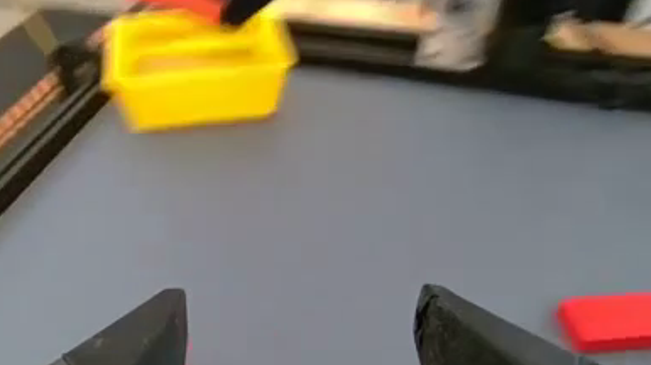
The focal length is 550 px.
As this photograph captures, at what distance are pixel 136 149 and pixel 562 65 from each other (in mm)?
393

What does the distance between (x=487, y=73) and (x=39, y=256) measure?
1.372 ft

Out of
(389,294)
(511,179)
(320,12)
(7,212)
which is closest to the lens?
(389,294)

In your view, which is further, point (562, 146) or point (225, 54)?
point (225, 54)

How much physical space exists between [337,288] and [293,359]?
0.060 meters

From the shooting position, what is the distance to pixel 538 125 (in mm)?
501

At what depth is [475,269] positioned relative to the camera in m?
0.373

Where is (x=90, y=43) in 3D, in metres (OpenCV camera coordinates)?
(-0.229, -0.136, 0.518)

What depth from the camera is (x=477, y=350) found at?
8.4 centimetres

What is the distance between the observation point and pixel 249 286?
350 millimetres

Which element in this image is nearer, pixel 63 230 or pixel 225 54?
pixel 63 230

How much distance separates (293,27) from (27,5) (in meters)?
2.663

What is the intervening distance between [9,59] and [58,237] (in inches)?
90.01

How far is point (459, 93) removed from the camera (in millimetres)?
536

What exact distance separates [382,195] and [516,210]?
9.6 centimetres

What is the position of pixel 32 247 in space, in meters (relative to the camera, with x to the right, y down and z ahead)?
(-0.209, 0.046, 0.364)

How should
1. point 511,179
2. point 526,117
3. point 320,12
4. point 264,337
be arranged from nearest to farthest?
point 264,337 < point 511,179 < point 526,117 < point 320,12

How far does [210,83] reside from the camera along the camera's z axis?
0.456m

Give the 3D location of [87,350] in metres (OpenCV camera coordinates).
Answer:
(-0.034, 0.024, 0.072)

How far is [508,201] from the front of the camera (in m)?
0.425

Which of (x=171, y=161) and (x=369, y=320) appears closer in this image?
(x=369, y=320)

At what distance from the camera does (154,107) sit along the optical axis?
458 millimetres

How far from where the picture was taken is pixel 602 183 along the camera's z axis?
44.6 centimetres
